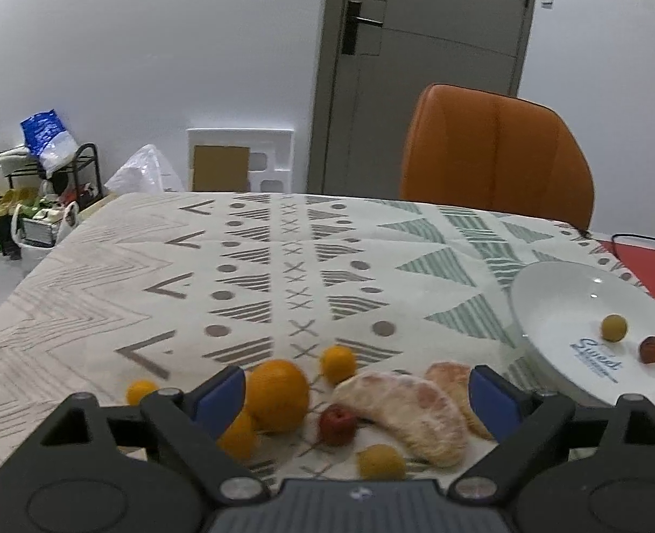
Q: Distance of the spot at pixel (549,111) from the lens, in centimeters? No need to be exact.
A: 77 cm or so.
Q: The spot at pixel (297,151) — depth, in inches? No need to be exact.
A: It's about 66 in away.
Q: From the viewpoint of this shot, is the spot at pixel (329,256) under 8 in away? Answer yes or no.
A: no
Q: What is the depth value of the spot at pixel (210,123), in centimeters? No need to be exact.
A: Looks like 159 cm.
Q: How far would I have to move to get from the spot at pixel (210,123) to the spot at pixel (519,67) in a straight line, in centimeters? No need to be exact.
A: roughly 139 cm
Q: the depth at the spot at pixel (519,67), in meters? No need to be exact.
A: 1.49 m or so.
